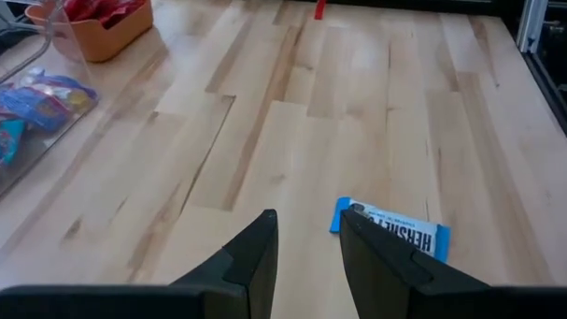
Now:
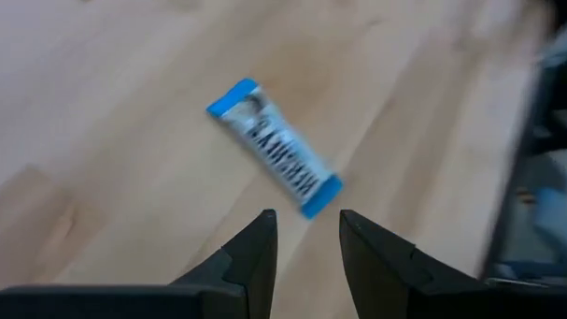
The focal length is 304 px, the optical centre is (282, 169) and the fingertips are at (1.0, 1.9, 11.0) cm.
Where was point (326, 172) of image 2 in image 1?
[432, 226]
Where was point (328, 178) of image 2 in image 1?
[436, 229]
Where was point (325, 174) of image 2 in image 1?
[432, 228]
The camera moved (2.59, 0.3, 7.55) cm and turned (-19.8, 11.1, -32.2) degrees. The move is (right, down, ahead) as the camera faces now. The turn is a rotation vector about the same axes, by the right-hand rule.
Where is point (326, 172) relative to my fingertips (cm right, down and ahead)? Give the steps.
Match in image 1: (432, 226)
Lens distortion: small
Corrected for the turn = (432, 226) rotated by (19.8, -11.1, 32.2) degrees = (343, 174)
Parallax in x = 343 − 326 = 17 px
Pixels from centre = 343 − 282 = 61 px
Depth = (focal length × move right − pixels from centre × move ahead) / parallax = (304 × 2.59 − 61 × 7.55) / 17 = (787.36 − 460.55) / 17 = 326.81 / 17 = 19.2 cm
Right of the camera = (x − centre x) × depth / focal length = (326 − 282) × 19.2 / 304 = 2.8 cm
Down from the camera = (y − centre y) × depth / focal length = (172 − 169) × 19.2 / 304 = 0.2 cm
From the fingertips = (right, down, depth) − fingertips = (2.8, 0.2, 19.2) − (1.0, 1.9, 11.0) = (1.8, -1.7, 8.2) cm
Would closing now pinch that exact spot? no
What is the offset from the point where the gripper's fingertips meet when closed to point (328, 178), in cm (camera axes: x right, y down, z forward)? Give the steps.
Match in image 1: (436, 229)
Lens distortion: small
Corrected for the turn = (436, 229) rotated by (19.8, -11.1, 32.2) degrees = (344, 178)
Parallax in x = 344 − 328 = 16 px
Pixels from centre = 344 − 282 = 62 px
Depth = (focal length × move right − pixels from centre × move ahead) / parallax = (304 × 2.59 − 62 × 7.55) / 16 = (787.36 − 468.1) / 16 = 319.26 / 16 = 20.0 cm
Right of the camera = (x − centre x) × depth / focal length = (328 − 282) × 20.0 / 304 = 3.0 cm
Down from the camera = (y − centre y) × depth / focal length = (178 − 169) × 20.0 / 304 = 0.6 cm
From the fingertips = (right, down, depth) − fingertips = (3.0, 0.6, 20.0) − (1.0, 1.9, 11.0) = (2.0, -1.3, 9.0) cm
Would closing now pinch that exact spot? no
